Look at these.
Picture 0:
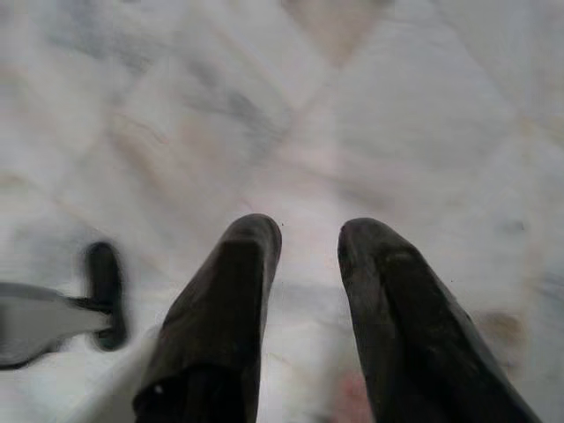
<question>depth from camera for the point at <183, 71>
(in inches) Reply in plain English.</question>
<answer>Roughly 23.8 inches from the viewpoint.</answer>
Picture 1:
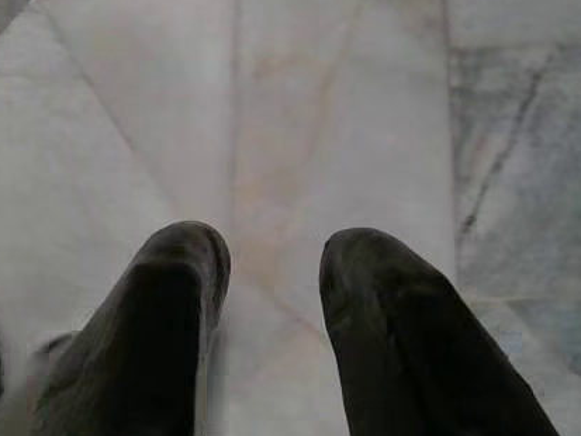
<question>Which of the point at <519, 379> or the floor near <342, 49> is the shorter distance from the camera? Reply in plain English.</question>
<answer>The closer one is the point at <519, 379>.</answer>
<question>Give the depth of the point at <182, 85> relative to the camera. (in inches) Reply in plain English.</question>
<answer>Roughly 24.5 inches from the viewpoint.</answer>
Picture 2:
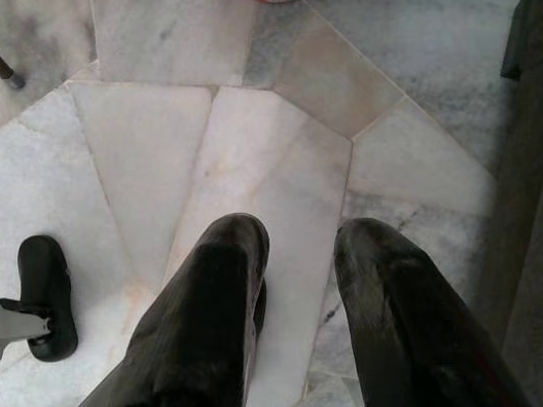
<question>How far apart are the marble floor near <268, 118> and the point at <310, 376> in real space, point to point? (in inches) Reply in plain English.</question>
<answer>That's roughly 15.8 inches.</answer>
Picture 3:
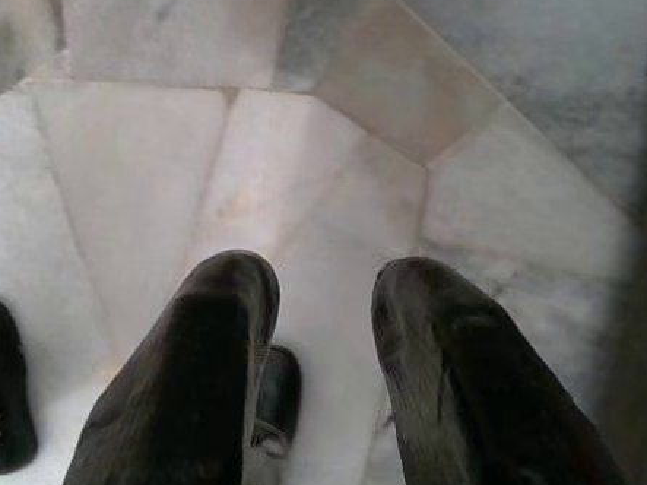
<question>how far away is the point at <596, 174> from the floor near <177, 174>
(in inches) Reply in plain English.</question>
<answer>Best guess: 18.1 inches.</answer>
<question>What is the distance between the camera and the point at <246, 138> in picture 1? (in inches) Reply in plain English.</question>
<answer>The depth is 24.7 inches.</answer>
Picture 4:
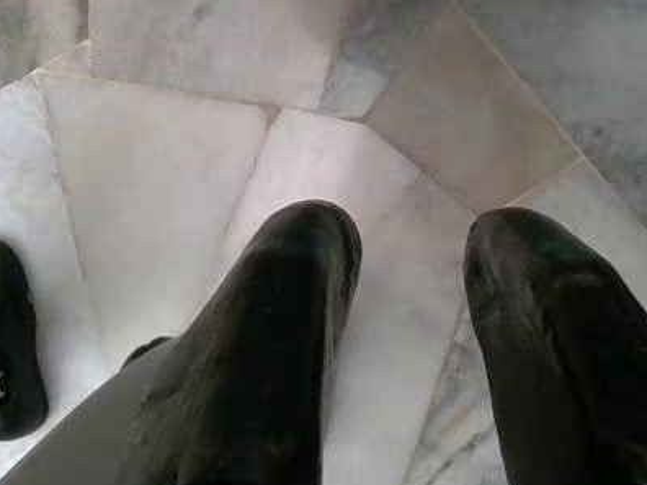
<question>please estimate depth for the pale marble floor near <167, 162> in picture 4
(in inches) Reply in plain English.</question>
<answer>I'd estimate 25.2 inches.</answer>
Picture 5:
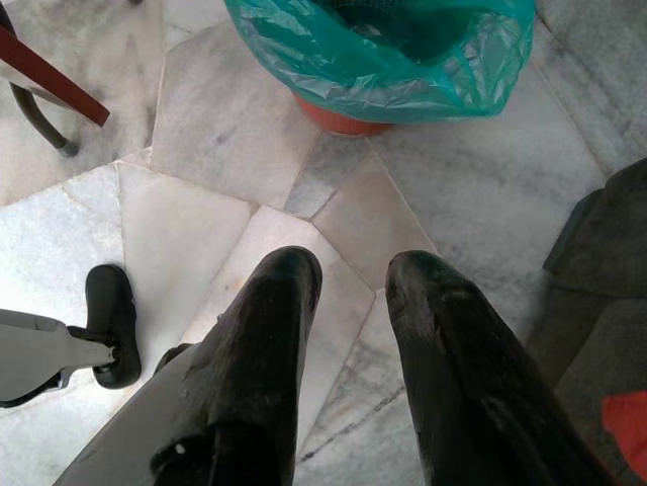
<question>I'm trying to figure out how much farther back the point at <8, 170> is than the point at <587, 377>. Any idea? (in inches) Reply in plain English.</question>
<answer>It's 11.1 inches farther away.</answer>
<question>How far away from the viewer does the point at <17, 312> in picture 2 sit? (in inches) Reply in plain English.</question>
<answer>Roughly 21.0 inches from the viewpoint.</answer>
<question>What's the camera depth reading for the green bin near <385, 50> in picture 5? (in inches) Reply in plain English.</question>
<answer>I'd estimate 14.0 inches.</answer>
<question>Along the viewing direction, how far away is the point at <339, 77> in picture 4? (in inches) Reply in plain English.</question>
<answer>Depth: 24.7 inches.</answer>
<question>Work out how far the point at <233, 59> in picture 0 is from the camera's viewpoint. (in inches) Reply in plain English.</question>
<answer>About 23.8 inches from the camera.</answer>
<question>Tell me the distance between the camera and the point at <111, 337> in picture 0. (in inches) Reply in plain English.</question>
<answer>The point at <111, 337> in picture 0 sits about 23.5 inches away.</answer>
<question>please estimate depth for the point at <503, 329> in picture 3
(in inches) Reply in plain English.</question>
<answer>That's 2.9 inches.</answer>
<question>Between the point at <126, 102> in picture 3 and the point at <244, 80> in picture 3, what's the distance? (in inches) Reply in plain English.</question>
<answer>roughly 5.3 inches</answer>
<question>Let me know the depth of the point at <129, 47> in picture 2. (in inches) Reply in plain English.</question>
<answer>25.7 inches or so.</answer>
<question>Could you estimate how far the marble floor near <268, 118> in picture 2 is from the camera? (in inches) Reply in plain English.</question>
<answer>25.7 inches from the camera.</answer>
